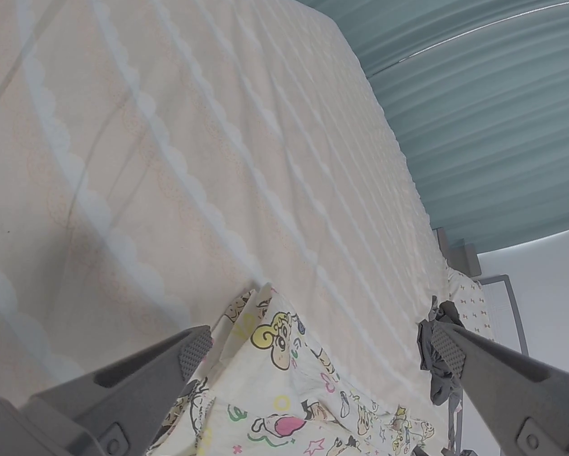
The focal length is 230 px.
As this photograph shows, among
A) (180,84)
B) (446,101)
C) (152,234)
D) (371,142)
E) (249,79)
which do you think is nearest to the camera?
(152,234)

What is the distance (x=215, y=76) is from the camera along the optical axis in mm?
236

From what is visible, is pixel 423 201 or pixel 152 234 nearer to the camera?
pixel 152 234

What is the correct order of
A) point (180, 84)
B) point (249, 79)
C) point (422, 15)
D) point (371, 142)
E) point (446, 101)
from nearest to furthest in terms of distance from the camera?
point (180, 84) → point (249, 79) → point (371, 142) → point (422, 15) → point (446, 101)

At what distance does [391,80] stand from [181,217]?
140.8 cm

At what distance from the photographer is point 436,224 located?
1.632 metres

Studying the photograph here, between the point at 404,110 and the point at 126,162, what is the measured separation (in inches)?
57.47

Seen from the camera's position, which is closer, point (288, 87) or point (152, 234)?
point (152, 234)

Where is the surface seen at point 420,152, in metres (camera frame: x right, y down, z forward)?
(0.870, -0.484, 1.297)

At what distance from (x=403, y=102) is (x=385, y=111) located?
0.404 ft

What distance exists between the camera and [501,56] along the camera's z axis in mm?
712

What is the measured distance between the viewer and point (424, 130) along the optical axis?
1193 millimetres

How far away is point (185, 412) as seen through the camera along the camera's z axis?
0.406ft

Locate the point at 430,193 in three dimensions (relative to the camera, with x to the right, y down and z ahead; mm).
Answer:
(1039, -244, 1454)

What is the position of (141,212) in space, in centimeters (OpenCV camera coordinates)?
(-10.3, -1.0, 15.6)

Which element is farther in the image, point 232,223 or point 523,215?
point 523,215

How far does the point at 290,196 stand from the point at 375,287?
261 mm

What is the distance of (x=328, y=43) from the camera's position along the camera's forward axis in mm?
631

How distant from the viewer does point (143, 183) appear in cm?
16.2

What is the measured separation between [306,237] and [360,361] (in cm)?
20.9

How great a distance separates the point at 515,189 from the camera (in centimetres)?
112.6

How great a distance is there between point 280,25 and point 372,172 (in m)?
0.423

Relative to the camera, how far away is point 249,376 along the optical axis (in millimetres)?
139
